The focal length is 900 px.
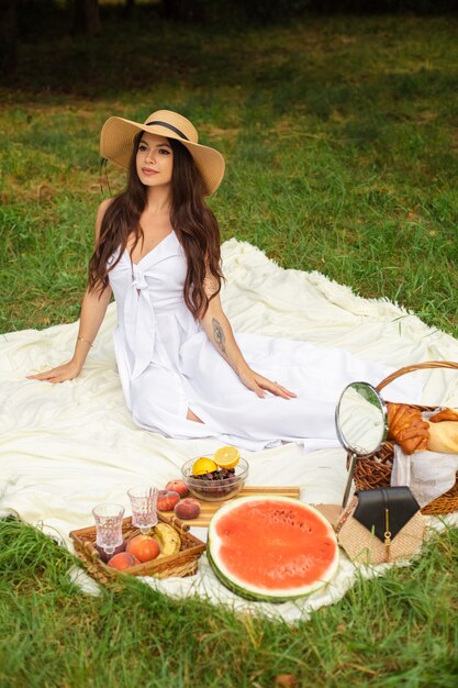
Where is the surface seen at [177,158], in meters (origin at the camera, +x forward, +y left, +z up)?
(4.43, 0.25, 0.91)

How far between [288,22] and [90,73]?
6.32 metres

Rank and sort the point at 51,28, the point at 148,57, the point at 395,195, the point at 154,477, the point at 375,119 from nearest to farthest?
the point at 154,477 → the point at 395,195 → the point at 375,119 → the point at 148,57 → the point at 51,28

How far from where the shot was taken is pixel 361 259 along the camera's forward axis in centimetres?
635

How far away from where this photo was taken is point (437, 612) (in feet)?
9.92

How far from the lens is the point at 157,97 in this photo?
11711mm

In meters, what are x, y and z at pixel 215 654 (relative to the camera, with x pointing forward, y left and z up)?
(2.81, 0.04, -0.97)

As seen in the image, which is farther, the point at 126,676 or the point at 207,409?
the point at 207,409

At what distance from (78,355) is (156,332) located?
0.51 meters

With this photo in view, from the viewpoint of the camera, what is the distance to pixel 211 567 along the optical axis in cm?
322

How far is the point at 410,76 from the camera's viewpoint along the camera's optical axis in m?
11.7

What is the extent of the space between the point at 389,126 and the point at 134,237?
214 inches

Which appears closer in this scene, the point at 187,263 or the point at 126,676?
the point at 126,676

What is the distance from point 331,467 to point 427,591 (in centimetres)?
92

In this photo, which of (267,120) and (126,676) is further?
(267,120)

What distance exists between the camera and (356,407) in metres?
3.39

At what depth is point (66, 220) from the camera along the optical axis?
7207 mm

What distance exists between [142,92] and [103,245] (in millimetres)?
8132

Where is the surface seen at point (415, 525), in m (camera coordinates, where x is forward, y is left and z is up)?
(3.32, -0.69, -0.67)

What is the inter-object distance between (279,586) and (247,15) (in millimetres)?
17236

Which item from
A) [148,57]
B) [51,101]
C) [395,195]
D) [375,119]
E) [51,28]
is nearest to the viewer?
[395,195]

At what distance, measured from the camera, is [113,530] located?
10.6 feet

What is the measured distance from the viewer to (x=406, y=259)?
627 cm
